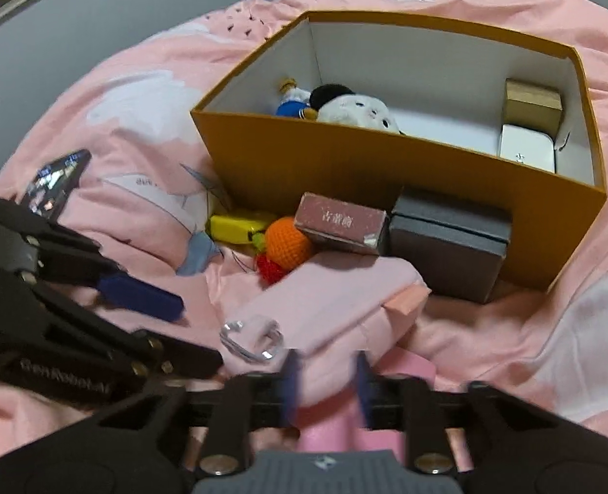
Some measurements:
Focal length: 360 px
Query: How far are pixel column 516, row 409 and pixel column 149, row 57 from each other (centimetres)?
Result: 48.5 centimetres
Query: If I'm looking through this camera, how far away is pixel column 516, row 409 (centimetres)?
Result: 6.6 centimetres
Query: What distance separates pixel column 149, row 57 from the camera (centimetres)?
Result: 38.5 centimetres
